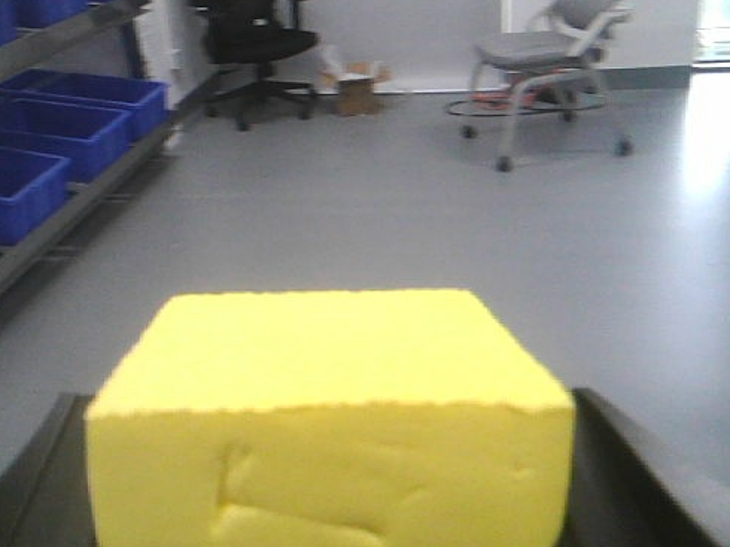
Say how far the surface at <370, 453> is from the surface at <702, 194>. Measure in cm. I'd say 269.8 centimetres.
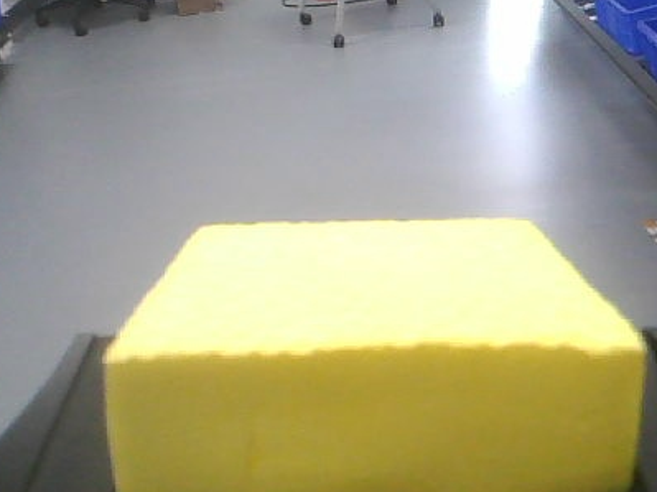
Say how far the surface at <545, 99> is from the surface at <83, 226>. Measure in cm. I'd say 151.3 centimetres.
